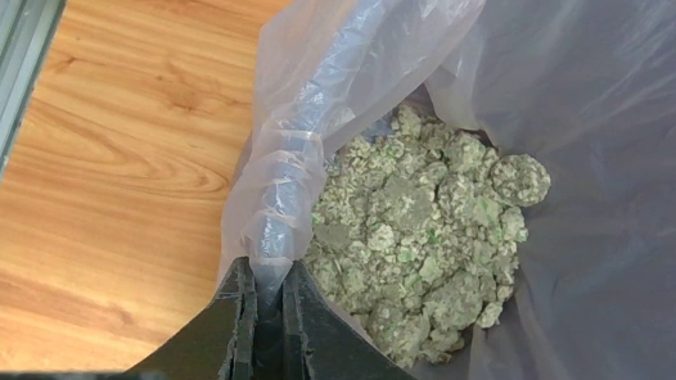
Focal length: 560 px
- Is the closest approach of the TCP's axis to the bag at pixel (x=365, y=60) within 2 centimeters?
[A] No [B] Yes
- A
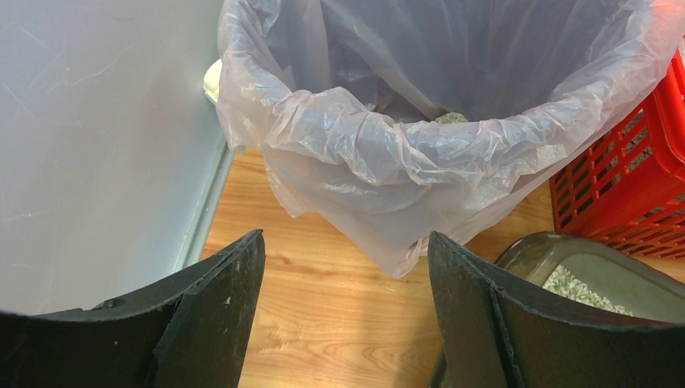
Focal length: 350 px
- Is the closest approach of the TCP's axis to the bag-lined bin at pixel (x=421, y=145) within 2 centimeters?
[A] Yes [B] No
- B
